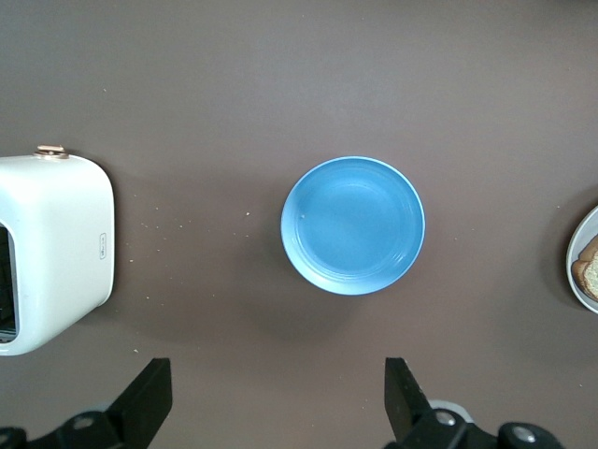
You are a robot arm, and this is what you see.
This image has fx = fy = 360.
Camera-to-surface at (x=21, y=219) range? Approximately 0.38 meters.
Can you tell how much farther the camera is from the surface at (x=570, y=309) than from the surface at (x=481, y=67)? Approximately 0.08 meters.
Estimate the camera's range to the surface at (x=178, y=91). Approximately 0.49 meters.
